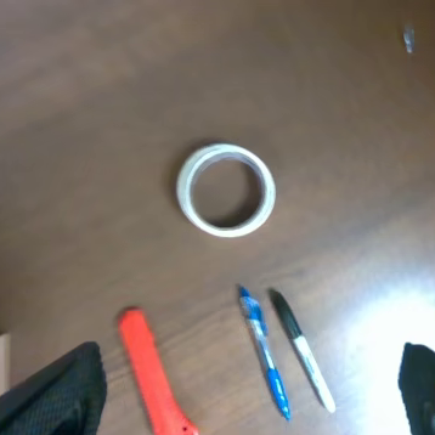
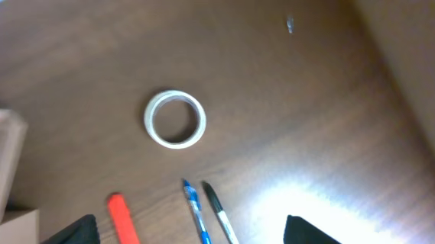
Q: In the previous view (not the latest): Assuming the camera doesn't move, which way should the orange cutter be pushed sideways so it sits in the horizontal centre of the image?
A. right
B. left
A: A.
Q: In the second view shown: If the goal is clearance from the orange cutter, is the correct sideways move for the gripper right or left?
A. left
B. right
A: B.
